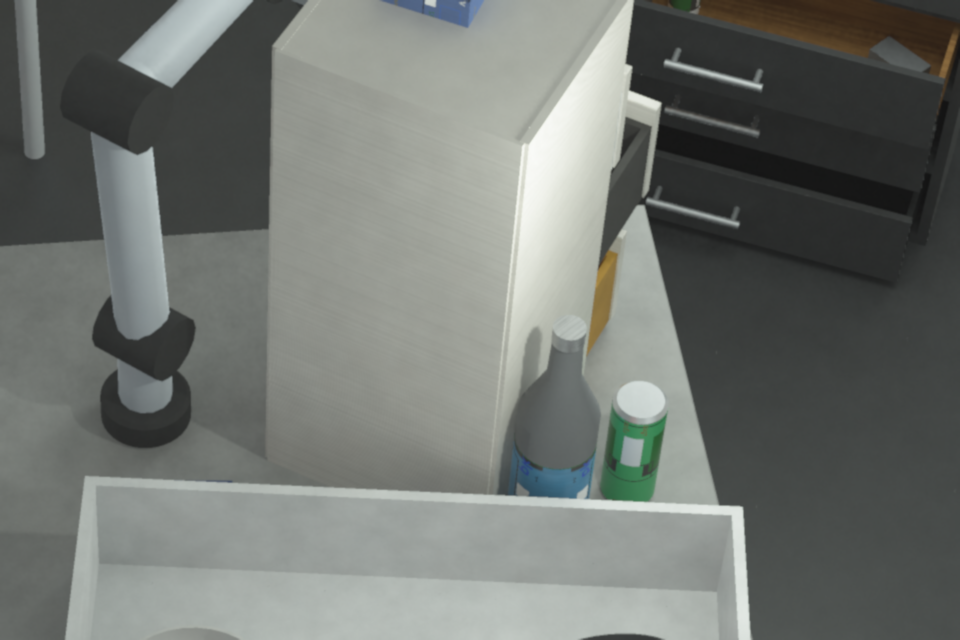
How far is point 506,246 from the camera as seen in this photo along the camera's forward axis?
104.03 inches

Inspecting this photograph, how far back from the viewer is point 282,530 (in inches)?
113.05

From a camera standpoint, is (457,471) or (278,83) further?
(457,471)

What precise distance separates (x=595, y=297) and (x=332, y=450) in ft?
1.012

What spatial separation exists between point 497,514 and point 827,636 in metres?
1.160

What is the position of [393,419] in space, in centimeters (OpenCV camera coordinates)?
(-8.0, 9.2, 287.6)

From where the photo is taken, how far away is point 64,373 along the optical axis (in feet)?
10.064

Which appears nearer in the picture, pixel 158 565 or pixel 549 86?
pixel 549 86

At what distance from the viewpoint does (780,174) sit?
442.3 cm

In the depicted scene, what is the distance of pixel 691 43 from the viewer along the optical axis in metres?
4.073

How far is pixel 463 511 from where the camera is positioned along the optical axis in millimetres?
2848

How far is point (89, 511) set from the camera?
2805 millimetres

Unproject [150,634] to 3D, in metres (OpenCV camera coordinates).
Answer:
(-0.296, 0.282, 2.799)

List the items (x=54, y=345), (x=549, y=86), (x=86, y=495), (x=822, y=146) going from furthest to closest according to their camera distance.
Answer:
(x=822, y=146)
(x=54, y=345)
(x=86, y=495)
(x=549, y=86)

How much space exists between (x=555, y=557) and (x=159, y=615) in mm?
370

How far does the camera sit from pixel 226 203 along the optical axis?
4.343 metres

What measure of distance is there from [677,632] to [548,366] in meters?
0.303
